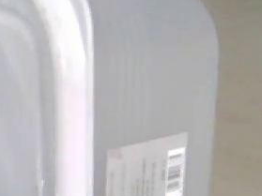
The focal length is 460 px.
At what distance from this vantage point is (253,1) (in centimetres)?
33.9

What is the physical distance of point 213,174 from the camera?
0.31 meters

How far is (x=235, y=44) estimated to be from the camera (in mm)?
336

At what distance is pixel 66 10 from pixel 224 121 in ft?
0.74

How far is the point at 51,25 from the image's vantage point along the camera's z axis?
0.10 meters

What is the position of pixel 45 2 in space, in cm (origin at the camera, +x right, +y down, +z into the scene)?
(-2.0, -2.2, 10.6)

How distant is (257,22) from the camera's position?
32.9 cm

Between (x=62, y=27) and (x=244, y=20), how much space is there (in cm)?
25.4

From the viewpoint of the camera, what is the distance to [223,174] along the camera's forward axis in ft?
0.99

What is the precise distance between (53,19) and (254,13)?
253 millimetres

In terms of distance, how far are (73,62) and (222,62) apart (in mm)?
246

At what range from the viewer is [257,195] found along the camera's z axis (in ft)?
0.93

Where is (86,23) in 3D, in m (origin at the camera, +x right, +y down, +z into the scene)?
(-0.010, -0.017, 0.108)

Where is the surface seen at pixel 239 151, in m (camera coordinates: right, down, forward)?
(0.067, 0.034, 0.302)

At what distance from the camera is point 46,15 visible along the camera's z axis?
0.11 m

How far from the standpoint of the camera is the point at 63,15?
0.348 ft
